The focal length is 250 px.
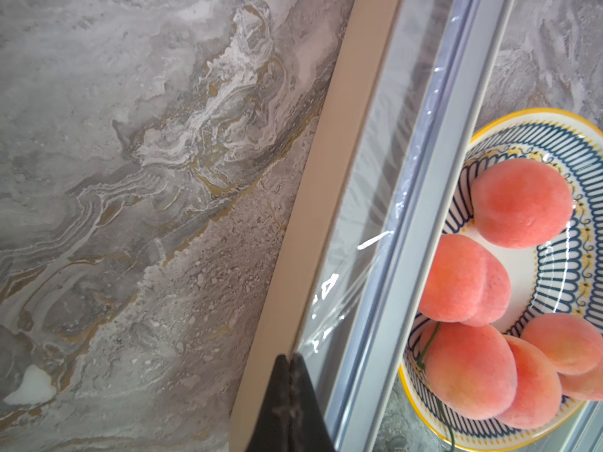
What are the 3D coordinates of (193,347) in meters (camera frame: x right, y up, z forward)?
(-0.063, -0.066, 0.146)

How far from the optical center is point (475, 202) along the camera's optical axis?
0.16 meters

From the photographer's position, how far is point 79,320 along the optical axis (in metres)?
0.13

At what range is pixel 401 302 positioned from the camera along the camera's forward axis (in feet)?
0.35

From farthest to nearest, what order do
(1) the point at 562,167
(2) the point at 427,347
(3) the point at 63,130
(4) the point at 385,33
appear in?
(1) the point at 562,167 > (2) the point at 427,347 > (3) the point at 63,130 > (4) the point at 385,33

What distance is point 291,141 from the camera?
0.487 ft

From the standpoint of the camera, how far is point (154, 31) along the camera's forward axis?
122 mm

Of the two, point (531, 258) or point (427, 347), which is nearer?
point (427, 347)

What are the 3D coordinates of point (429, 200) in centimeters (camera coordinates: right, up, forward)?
(5.2, 1.0, 10.7)

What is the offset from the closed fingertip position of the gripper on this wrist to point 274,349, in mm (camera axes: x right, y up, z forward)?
(-8, -4, 20)

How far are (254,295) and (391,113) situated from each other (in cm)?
11.5

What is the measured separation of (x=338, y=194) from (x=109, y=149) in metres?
0.12

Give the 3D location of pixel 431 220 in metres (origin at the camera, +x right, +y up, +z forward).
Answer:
(0.054, 0.002, 0.108)

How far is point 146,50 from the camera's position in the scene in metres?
0.12

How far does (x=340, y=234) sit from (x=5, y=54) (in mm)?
166

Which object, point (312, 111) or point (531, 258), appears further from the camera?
point (531, 258)

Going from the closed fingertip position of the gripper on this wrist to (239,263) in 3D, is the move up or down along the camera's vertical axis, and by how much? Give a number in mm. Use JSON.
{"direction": "up", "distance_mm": 28}

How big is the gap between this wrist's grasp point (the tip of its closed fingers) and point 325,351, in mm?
15

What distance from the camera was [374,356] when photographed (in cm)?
10.7

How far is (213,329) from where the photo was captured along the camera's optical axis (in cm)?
14.8

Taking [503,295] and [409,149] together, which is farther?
[503,295]

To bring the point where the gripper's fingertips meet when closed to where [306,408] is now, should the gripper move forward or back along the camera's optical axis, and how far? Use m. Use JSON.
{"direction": "back", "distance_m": 0.027}

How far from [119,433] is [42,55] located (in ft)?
0.61

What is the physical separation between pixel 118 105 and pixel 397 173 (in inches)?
5.31

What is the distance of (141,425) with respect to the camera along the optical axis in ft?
0.47

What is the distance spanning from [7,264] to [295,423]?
0.15 meters

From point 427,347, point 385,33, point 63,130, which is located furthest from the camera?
point 427,347
